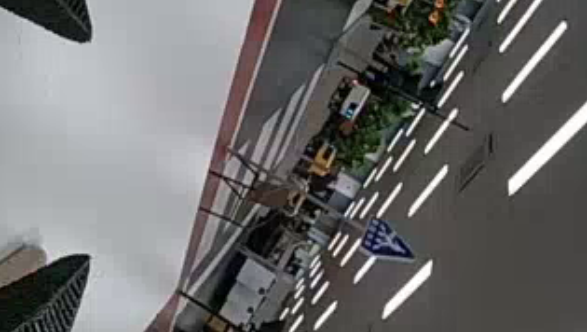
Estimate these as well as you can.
Q1. please estimate depth for the spot at pixel (146, 135)
(Unit: meters) Digits only.
A1. 0.47

Q2. Is the spot at pixel (181, 43) out past 0.2 m from the camera?
A2. Yes

Q3. Give the 3D distance separating the spot at pixel (390, 140) and the spot at pixel (574, 269). (Unit: meters) Digits only.
A3. 7.58

Q4. Is the distance from the camera to the spot at pixel (215, 55) smaller than the distance from the camera to the spot at pixel (574, 269)?
A4. Yes

Q5. The spot at pixel (522, 120) is how far from the spot at pixel (543, 27)? (Unit: meters) Digits only.
A5. 2.06

